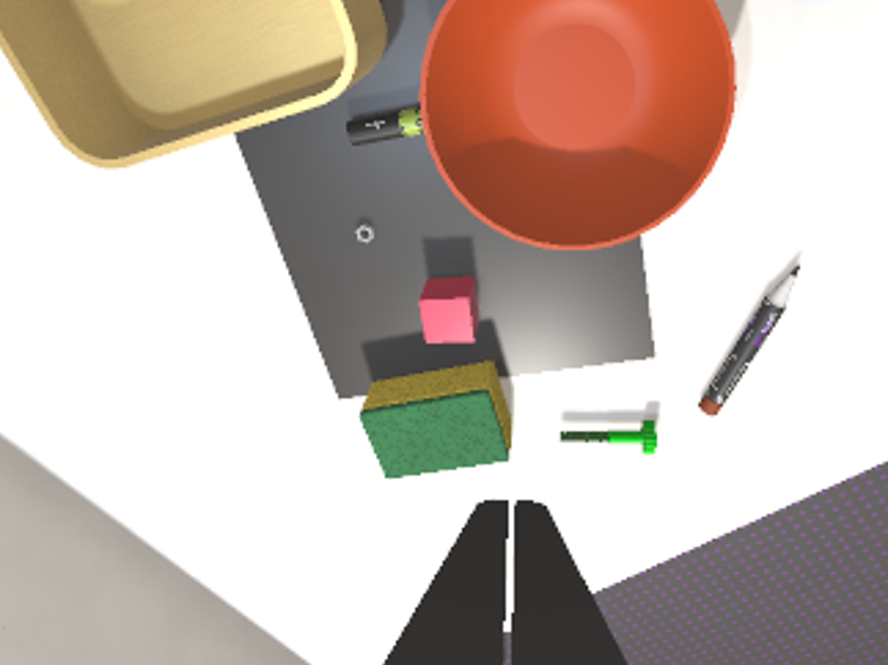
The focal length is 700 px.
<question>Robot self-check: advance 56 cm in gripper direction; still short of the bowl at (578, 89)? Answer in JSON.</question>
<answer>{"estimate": false}</answer>
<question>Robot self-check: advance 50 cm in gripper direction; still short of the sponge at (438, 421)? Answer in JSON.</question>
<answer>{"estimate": false}</answer>
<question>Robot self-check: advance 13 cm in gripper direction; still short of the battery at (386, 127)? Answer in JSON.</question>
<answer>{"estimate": true}</answer>
